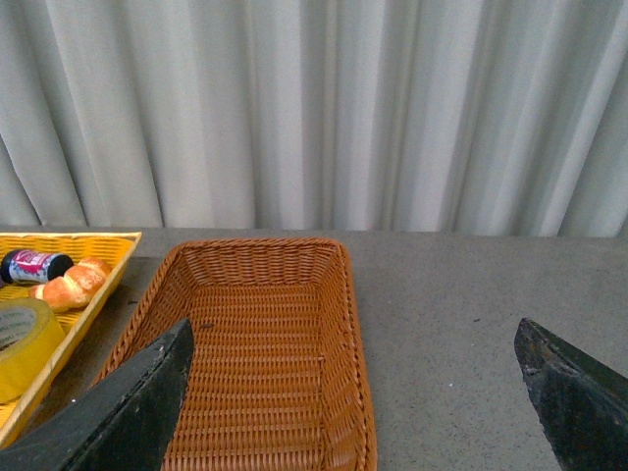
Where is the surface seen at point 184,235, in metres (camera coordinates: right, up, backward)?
(-0.235, 0.010, -0.706)

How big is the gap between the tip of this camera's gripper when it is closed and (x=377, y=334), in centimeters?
40.2

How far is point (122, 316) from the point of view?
1.684ft

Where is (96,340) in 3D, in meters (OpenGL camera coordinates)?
(-0.267, -0.123, -0.474)

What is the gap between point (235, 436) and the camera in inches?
13.90

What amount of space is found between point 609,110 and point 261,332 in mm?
626

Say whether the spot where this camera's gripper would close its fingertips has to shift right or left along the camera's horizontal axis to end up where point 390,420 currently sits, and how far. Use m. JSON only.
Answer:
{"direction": "right", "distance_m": 0.066}

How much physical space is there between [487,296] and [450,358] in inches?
5.64

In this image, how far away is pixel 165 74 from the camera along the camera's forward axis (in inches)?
23.50

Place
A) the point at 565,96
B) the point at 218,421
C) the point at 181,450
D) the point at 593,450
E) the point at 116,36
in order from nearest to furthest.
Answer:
the point at 593,450
the point at 181,450
the point at 218,421
the point at 116,36
the point at 565,96

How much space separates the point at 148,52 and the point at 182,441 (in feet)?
1.77

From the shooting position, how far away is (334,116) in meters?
0.65

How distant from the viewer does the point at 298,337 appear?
0.46m

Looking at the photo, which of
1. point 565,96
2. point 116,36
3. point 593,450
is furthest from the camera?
point 565,96

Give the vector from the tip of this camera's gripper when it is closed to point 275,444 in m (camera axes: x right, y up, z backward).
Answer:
(-0.043, -0.160, -0.247)

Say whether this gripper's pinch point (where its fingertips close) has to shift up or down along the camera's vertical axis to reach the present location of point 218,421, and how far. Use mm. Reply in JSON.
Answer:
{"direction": "down", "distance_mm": 149}

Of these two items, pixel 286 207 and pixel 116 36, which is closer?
pixel 116 36

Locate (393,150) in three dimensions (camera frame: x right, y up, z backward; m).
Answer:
(0.138, 0.156, -0.678)

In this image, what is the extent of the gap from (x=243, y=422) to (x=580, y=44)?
677mm

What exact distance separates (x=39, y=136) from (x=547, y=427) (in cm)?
75.8

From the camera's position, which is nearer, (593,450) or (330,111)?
(593,450)

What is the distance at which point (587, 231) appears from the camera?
70.6 cm

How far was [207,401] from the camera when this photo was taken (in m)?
0.39

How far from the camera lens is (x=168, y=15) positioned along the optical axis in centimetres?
54.6

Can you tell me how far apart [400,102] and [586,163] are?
328mm

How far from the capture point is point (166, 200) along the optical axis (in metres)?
0.71

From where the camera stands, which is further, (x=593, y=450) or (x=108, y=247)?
(x=108, y=247)
